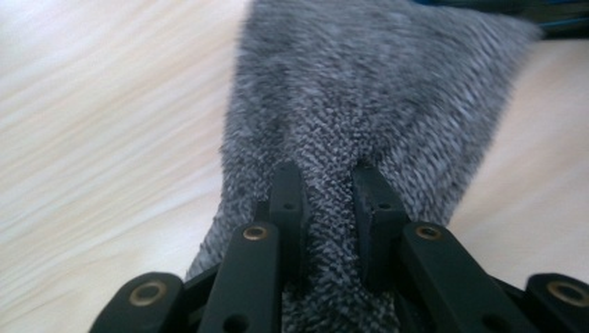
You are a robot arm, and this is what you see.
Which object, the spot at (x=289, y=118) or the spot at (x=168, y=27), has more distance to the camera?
spot at (x=168, y=27)

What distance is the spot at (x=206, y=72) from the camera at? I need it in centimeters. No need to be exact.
15

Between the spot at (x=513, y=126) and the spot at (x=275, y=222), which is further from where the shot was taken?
spot at (x=513, y=126)

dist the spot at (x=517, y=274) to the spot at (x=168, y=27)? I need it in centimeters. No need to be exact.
19

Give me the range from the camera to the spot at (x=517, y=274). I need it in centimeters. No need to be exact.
11

